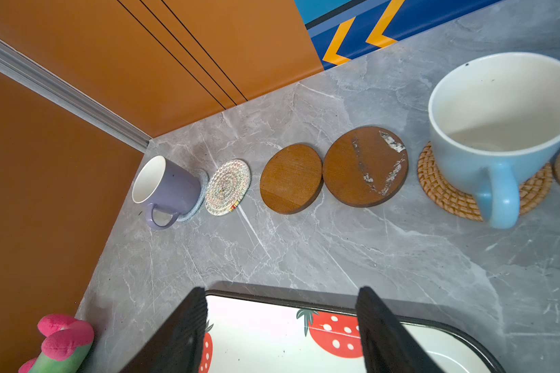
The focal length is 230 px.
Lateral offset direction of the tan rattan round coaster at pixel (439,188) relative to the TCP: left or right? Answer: right
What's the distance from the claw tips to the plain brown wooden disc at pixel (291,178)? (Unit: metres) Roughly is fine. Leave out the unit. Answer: 0.26
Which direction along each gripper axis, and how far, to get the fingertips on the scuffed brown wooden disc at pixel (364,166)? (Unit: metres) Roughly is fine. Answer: right: 0.11, then down: 0.05, then forward: 0.21
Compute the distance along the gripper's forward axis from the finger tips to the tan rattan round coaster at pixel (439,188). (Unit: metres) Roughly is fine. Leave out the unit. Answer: 0.15
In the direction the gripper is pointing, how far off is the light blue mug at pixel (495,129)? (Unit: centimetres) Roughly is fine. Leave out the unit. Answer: 15
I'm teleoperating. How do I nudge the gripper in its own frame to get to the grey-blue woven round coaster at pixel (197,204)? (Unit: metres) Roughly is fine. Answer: left: 0.16, then down: 0.17, then forward: 0.31
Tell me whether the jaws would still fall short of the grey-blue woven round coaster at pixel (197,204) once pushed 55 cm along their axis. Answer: No
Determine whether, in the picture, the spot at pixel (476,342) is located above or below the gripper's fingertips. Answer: Below
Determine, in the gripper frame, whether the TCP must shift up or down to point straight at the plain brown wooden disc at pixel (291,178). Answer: down
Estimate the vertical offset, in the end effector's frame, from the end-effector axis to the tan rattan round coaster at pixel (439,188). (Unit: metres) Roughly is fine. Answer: down: 0.04
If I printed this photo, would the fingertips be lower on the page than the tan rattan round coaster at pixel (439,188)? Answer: Yes
